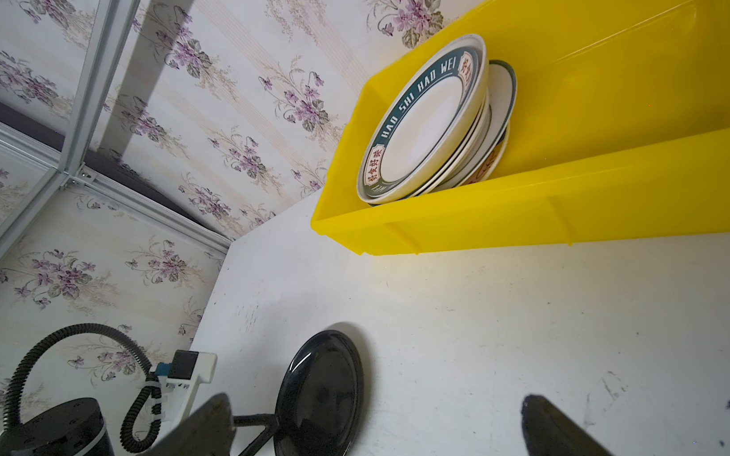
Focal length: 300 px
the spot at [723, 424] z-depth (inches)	5.8
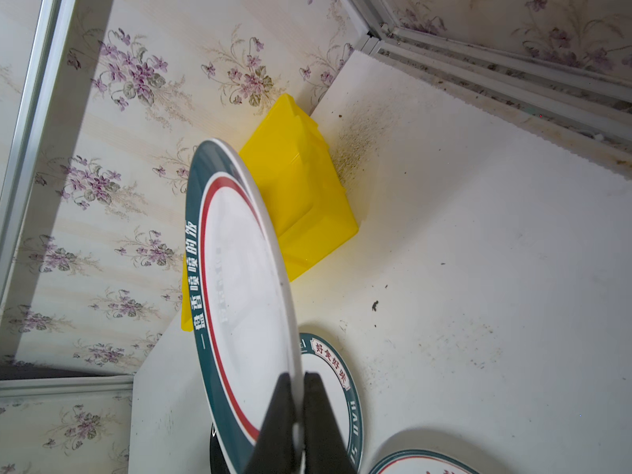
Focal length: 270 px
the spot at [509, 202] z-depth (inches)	10.4
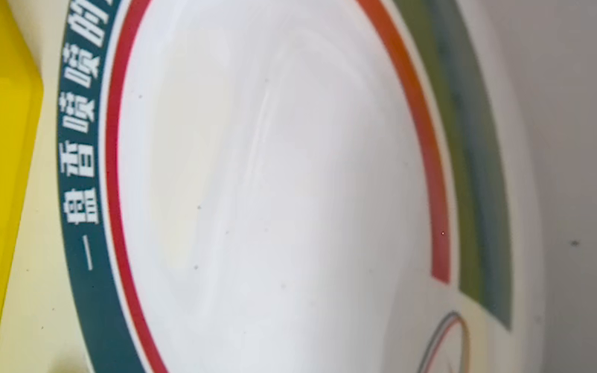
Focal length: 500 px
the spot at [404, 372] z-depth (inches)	3.8
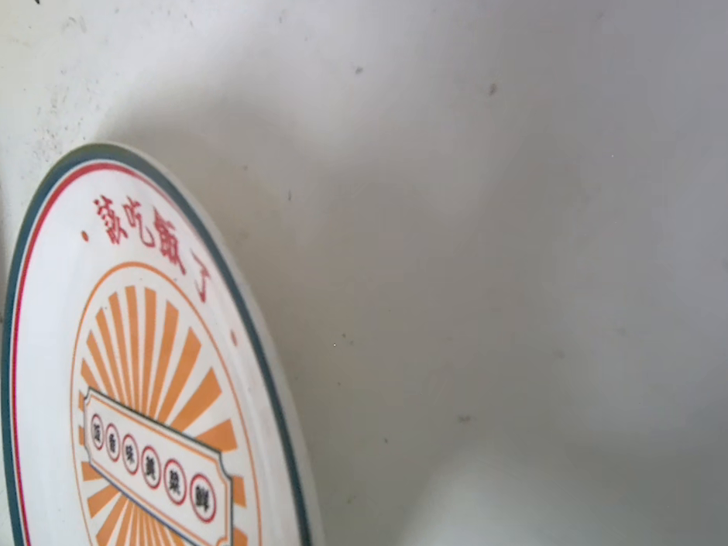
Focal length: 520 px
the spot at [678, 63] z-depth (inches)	3.6
